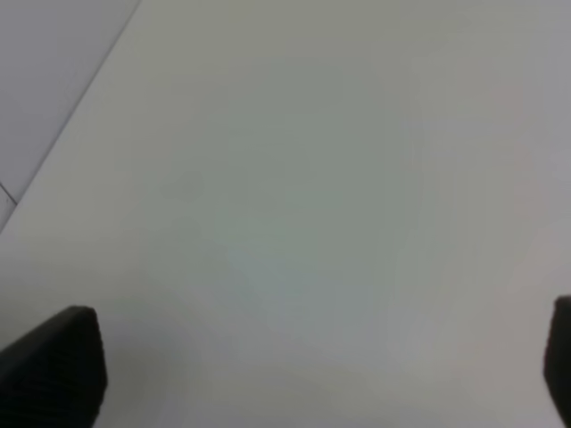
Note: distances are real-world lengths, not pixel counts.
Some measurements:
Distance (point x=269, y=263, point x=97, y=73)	27.6 cm.
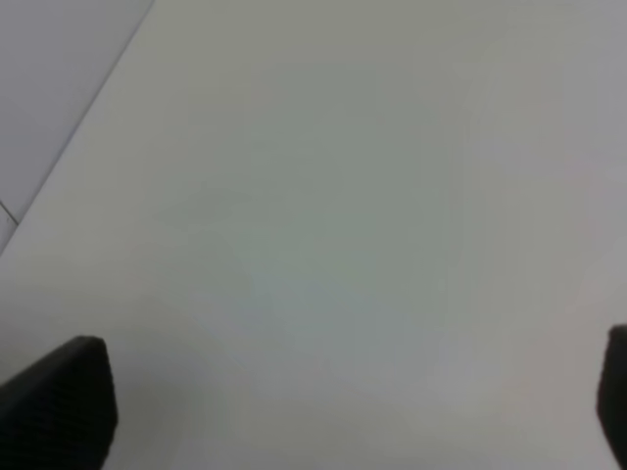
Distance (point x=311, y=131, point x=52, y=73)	20.4 cm.
